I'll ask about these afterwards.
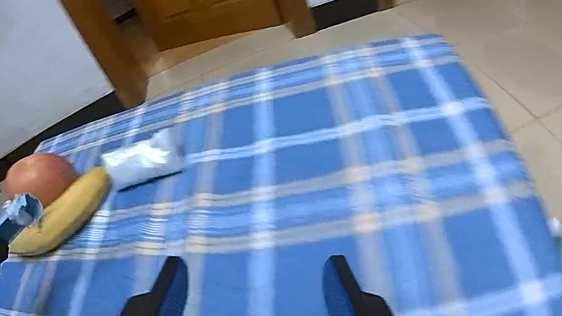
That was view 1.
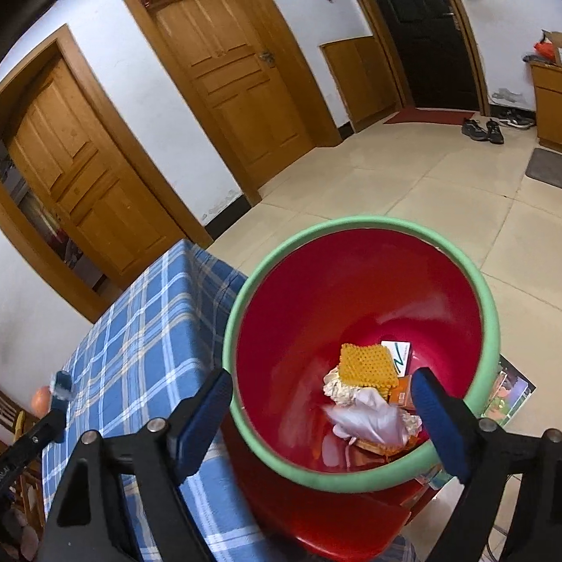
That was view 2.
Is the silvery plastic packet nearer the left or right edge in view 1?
left

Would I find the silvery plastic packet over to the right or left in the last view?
right

